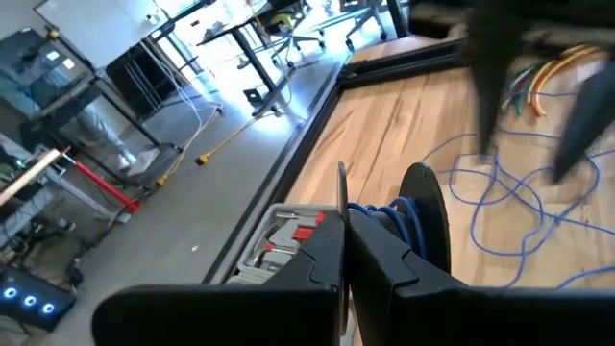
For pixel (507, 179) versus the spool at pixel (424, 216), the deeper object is pixel (507, 179).
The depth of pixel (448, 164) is 43.7 centimetres.
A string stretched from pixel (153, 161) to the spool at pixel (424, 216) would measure 359.0 centimetres.
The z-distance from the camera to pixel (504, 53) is 16.8 centimetres.
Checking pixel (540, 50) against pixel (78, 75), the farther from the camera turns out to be pixel (78, 75).
